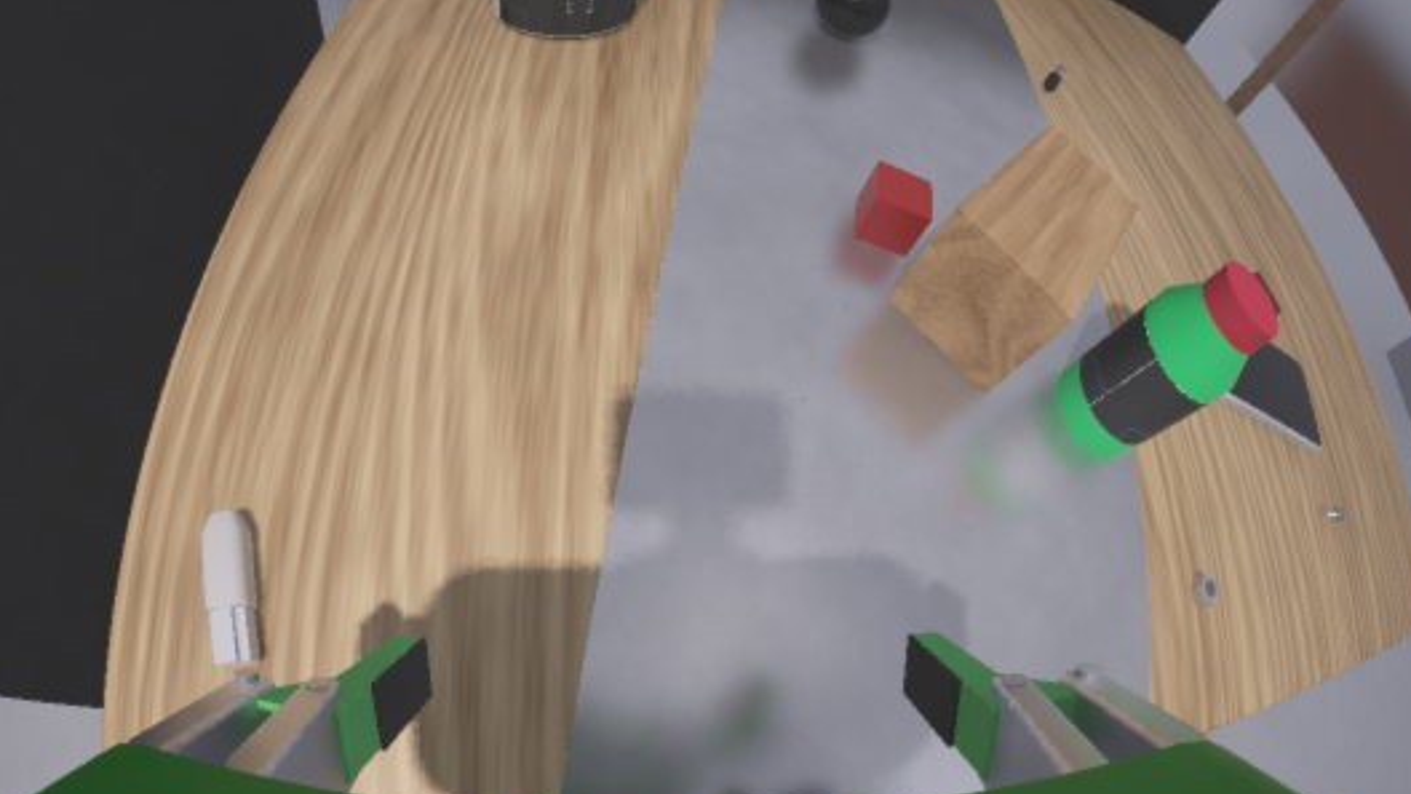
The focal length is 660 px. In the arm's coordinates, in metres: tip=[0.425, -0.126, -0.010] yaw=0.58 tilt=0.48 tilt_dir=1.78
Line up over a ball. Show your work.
Ball: pixel (853, 1)
Spot straight below the gripper: (638, 682)
Error right in the image ≈ 0.102 m
Error up in the image ≈ 0.310 m
Image right, in the arm's axes = (cos(yaw), sin(yaw)) = (cos(0.58), sin(0.58)) = (0.836, 0.548)
Image up, in the arm's axes = (-sin(yaw), cos(yaw)) = (-0.548, 0.836)
Move = error right * image right + error up * image up = 0.102 * (0.836, 0.548) + 0.310 * (-0.548, 0.836) = (-0.085, 0.315) m
Target = tip + move = (0.425, -0.126) + (-0.085, 0.315) = (0.340, 0.189) m
Distance to move = sqrt((-0.085)^2 + 0.315^2) = 0.326 m
Already lined up (within 0.02 m)? 0.326 >= 0.02, so no
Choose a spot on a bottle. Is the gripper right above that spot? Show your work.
Bottle: pixel (1166, 362)
Spot straight below the gripper: (638, 682)
Error right in the image ≈ 0.170 m
Error up in the image ≈ 0.087 m
Image right, in the arm's axes = (cos(yaw), sin(yaw)) = (cos(0.58), sin(0.58)) = (0.836, 0.548)
Image up, in the arm's axes = (-sin(yaw), cos(yaw)) = (-0.548, 0.836)
Move = error right * image right + error up * image up = 0.170 * (0.836, 0.548) + 0.087 * (-0.548, 0.836) = (0.094, 0.166) m
Target = tip + move = (0.425, -0.126) + (0.094, 0.166) = (0.519, 0.040) m
Distance to move = sqrt(0.094^2 + 0.166^2) = 0.191 m
Lined up (within 0.02 m)? 0.191 >= 0.02, so no
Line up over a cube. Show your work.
Cube: pixel (893, 209)
Spot straight below the gripper: (638, 682)
Error right in the image ≈ 0.091 m
Error up in the image ≈ 0.160 m
Image right, in the arm's axes = (cos(yaw), sin(yaw)) = (cos(0.58), sin(0.58)) = (0.836, 0.548)
Image up, in the arm's axes = (-sin(yaw), cos(yaw)) = (-0.548, 0.836)
Move = error right * image right + error up * image up = 0.091 * (0.836, 0.548) + 0.160 * (-0.548, 0.836) = (-0.012, 0.184) m
Target = tip + move = (0.425, -0.126) + (-0.012, 0.184) = (0.413, 0.058) m
Distance to move = sqrt((-0.012)^2 + 0.184^2) = 0.184 m
Already lined up (within 0.02 m)? 0.184 >= 0.02, so no
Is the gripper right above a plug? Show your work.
Plug: pixel (231, 589)
Spot straight below the gripper: (638, 682)
Error right in the image ≈ -0.112 m
Error up in the image ≈ 0.016 m
Image right, in the arm's axes = (cos(yaw), sin(yaw)) = (cos(0.58), sin(0.58)) = (0.836, 0.548)
Image up, in the arm's axes = (-sin(yaw), cos(yaw)) = (-0.548, 0.836)
Move = error right * image right + error up * image up = -0.112 * (0.836, 0.548) + 0.016 * (-0.548, 0.836) = (-0.102, -0.048) m
Target = tip + move = (0.425, -0.126) + (-0.102, -0.048) = (0.323, -0.174) m
Distance to move = sqrt((-0.102)^2 + (-0.048)^2) = 0.113 m
Lined up (within 0.02 m)? 0.113 >= 0.02, so no
